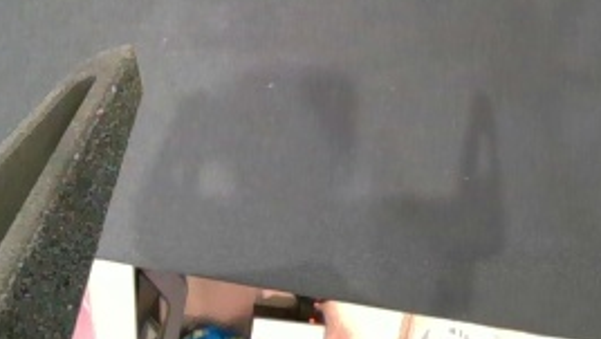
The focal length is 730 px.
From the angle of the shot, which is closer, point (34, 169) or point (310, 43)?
point (34, 169)

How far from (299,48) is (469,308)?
117mm

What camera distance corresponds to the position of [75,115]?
10.6 cm

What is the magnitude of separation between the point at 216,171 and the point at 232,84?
0.104 feet

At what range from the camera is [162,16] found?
0.832 ft

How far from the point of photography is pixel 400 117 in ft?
0.865

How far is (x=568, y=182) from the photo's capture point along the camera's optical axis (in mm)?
271

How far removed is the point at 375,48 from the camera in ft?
0.850

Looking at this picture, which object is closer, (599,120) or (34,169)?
(34,169)

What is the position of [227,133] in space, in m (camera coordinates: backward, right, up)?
(-0.261, -0.025, 0.013)

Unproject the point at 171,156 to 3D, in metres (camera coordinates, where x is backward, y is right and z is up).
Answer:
(-0.261, -0.045, 0.005)

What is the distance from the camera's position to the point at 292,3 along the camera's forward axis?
255mm

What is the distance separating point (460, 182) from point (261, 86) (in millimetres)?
82

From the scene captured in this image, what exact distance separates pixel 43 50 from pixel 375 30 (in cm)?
11.5

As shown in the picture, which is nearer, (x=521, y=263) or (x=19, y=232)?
(x=19, y=232)

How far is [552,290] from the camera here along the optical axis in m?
0.277

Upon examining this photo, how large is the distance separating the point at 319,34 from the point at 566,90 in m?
0.095

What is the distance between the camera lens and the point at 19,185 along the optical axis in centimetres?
9.5

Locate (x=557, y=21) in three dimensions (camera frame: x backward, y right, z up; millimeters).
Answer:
(-261, 96, 55)

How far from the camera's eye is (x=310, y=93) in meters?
0.261
